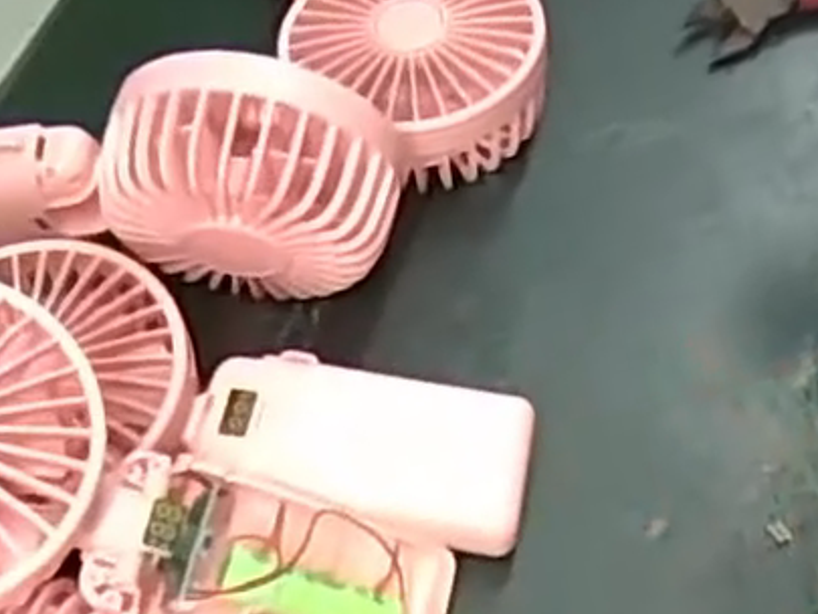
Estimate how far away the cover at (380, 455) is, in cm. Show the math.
Edge pixels: (190, 417), (527, 481)
Physical size ~ 9.7 cm
Size in the image = sqrt((527 - 190)**2 + (481 - 417)**2) = 343 px
Focal length ~ 1320 px
Depth = focal length * physical size / size in the image = 1320 * 9.7 / 343 = 37.3 cm
